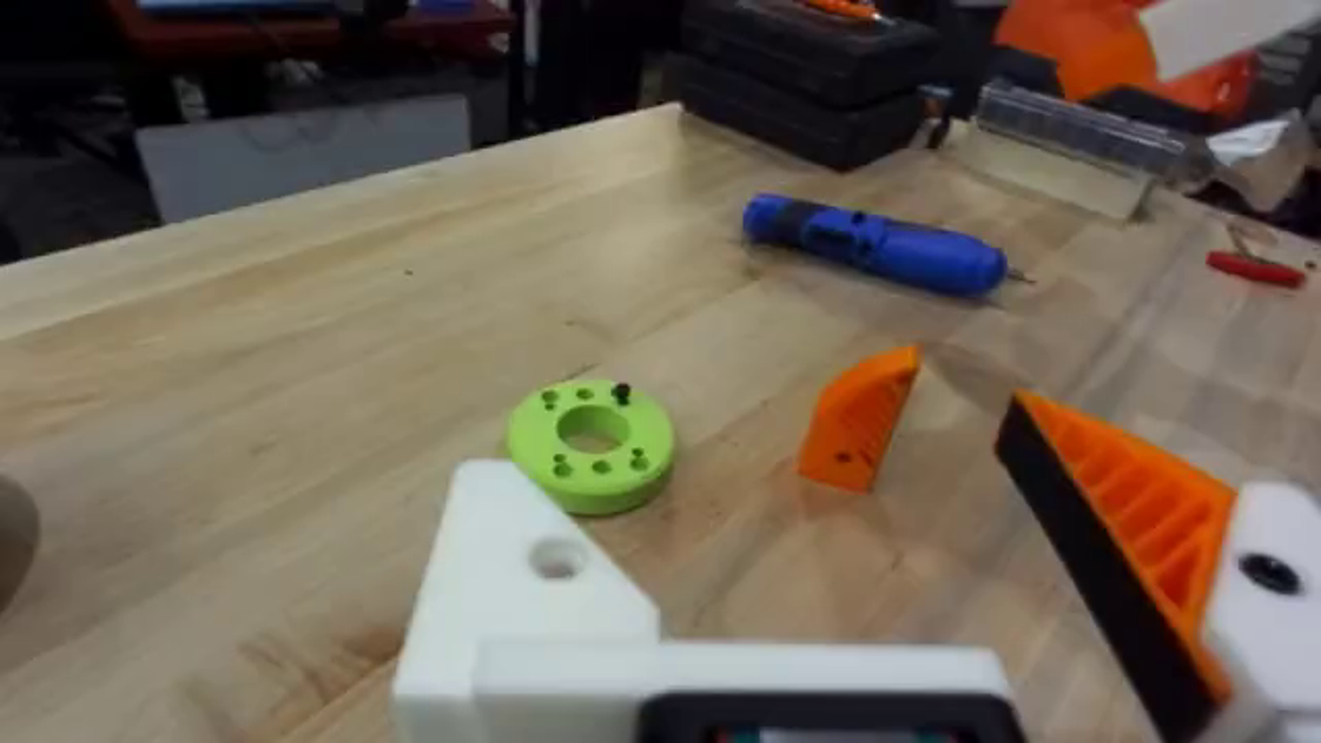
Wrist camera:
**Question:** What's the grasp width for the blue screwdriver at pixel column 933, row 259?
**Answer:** About 4.4cm

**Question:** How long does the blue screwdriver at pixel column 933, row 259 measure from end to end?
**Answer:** About 24.5cm

